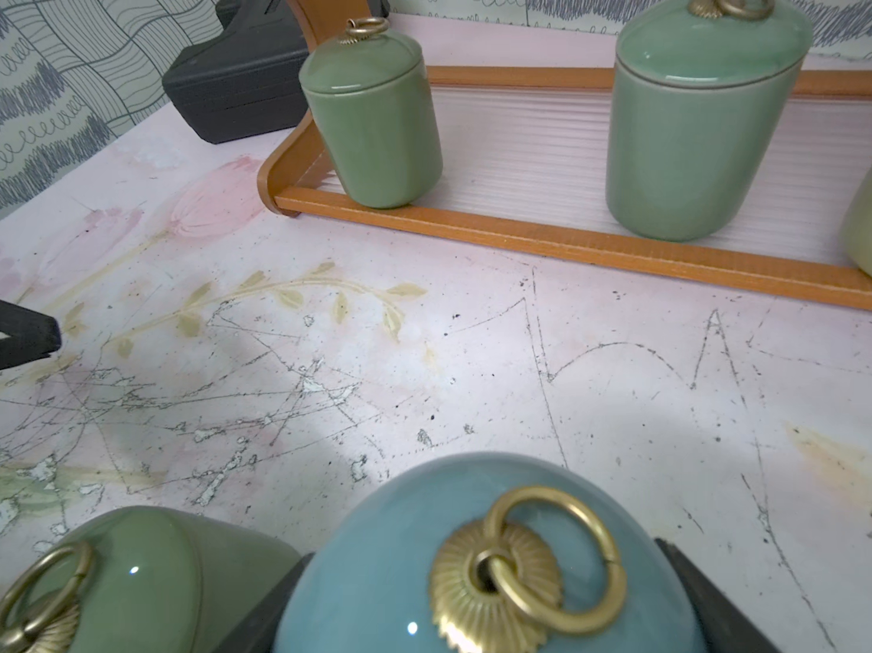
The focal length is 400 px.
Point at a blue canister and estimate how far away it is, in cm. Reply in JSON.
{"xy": [488, 588], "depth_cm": 6.2}
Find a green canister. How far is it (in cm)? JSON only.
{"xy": [709, 57], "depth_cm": 16.2}
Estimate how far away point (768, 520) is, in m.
0.168
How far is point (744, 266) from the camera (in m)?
0.205
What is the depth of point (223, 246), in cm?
33.0
